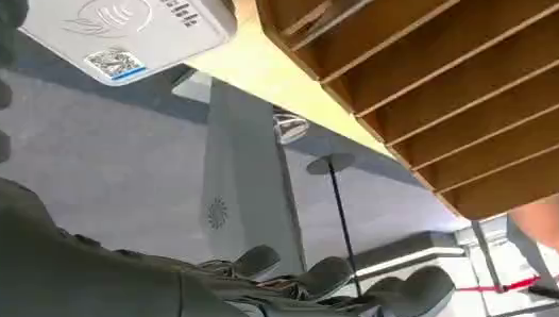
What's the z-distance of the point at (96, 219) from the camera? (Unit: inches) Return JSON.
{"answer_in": 109.6}
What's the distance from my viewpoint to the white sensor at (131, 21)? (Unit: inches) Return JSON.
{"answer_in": 8.7}
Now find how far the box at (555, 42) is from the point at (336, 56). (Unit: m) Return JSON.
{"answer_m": 0.090}
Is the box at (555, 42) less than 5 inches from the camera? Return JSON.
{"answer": false}
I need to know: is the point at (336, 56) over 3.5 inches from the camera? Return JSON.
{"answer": true}
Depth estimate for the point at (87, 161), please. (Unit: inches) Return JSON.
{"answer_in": 81.5}
